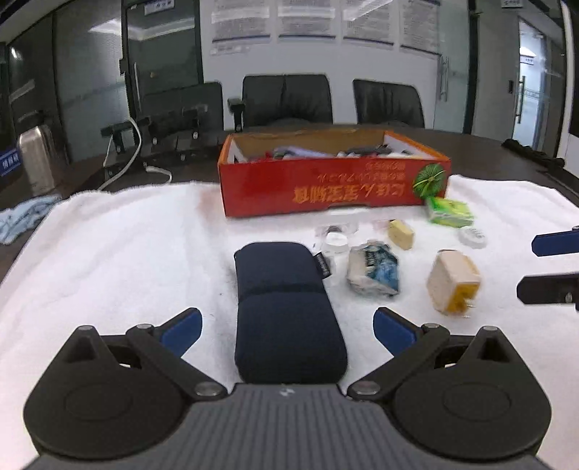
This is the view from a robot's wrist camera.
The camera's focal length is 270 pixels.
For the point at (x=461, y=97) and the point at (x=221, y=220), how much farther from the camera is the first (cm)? Approximately 220 cm
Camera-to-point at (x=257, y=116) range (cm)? Approximately 129 cm
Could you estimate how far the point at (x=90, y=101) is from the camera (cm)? Approximately 220 cm
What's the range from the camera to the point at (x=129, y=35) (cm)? Approximately 189 cm
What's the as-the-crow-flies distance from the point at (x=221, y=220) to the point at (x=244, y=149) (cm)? Approximately 22 cm
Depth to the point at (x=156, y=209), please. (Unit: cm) Approximately 36 cm
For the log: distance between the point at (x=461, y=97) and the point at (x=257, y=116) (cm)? Approximately 289 cm
